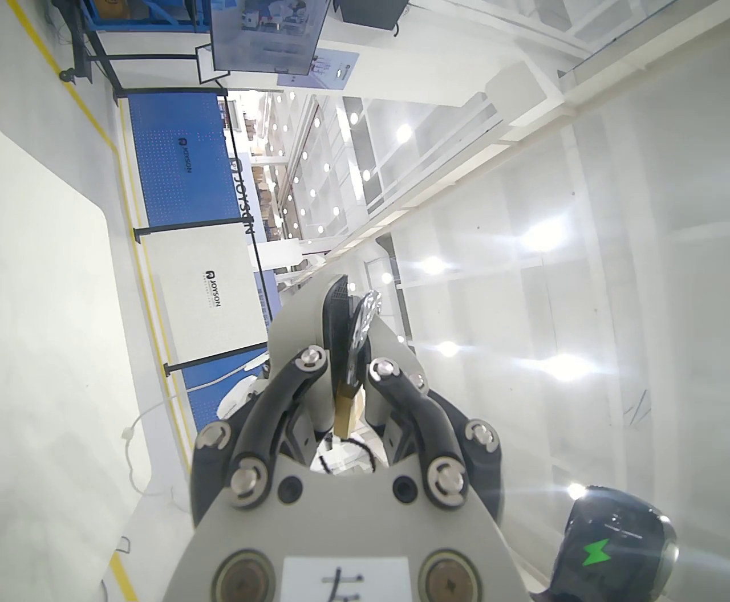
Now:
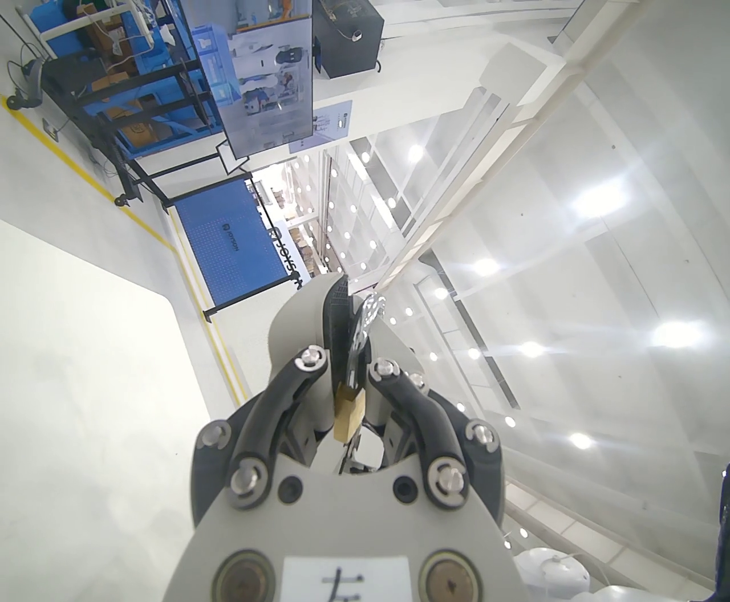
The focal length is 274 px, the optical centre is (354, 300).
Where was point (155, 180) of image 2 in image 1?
[113, 62]
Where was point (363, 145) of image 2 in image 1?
[355, 104]
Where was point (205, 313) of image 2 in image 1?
[136, 232]
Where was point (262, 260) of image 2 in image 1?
[215, 192]
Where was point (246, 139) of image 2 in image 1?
[231, 57]
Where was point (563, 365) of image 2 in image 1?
[470, 368]
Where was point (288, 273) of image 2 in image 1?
[241, 214]
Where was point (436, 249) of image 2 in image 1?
[394, 235]
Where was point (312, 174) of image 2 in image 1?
[293, 115]
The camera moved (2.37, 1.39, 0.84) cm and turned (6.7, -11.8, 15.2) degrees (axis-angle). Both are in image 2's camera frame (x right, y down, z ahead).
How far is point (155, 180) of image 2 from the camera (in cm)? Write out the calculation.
Same point in image 1: (113, 62)
Lens distortion: too large to triangulate
Depth by eye ≈ 289.9 cm
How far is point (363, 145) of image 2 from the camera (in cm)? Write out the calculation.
Same point in image 1: (355, 104)
Lens distortion: small
With the camera's turn undone = (355, 104) rotated by (-6.7, 11.8, -15.2) degrees = (365, 147)
Shift in x = 365 - 363 = 2 px, too small to triangulate
Depth by eye ≈ 741.2 cm
